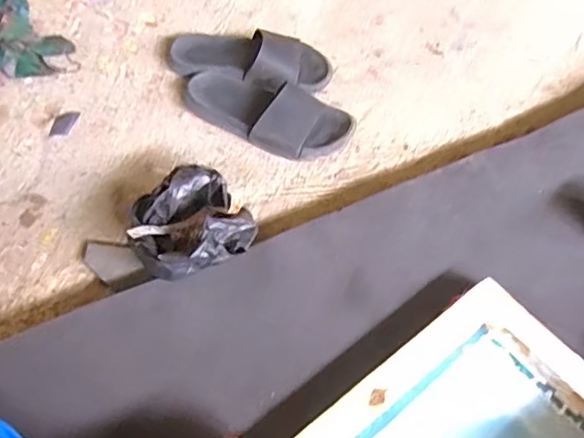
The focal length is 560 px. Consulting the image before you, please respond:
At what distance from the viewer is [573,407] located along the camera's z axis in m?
0.642

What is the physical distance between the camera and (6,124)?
2.851 ft

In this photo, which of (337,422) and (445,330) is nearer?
(337,422)

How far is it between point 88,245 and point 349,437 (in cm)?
43.0

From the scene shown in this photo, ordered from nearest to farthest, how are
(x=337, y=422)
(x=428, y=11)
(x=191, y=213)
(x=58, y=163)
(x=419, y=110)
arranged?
(x=337, y=422)
(x=191, y=213)
(x=58, y=163)
(x=419, y=110)
(x=428, y=11)

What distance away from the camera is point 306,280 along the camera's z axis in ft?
2.375

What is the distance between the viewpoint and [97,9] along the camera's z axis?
39.75 inches

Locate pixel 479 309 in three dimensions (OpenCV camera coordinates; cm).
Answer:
(22.6, 10.9, 68.8)

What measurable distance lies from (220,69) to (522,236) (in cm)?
52.6

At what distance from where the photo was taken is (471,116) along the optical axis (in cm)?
92.1

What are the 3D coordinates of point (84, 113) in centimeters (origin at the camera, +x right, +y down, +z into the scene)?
(-33.8, -17.1, 88.5)

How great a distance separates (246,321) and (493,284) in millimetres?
304

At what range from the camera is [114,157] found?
0.849 meters

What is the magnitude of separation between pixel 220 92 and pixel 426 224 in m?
0.392

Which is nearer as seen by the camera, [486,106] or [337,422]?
[337,422]

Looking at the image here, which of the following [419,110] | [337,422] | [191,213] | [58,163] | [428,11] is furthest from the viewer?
[428,11]

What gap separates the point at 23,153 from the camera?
844mm

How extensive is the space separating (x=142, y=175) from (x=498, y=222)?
1.695ft

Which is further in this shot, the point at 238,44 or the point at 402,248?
the point at 238,44

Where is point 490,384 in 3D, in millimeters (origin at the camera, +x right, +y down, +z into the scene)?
(229, 192, 661)

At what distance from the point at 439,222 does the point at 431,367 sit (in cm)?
20.0

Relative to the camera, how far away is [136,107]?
89.9cm

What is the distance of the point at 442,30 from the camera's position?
103.2cm
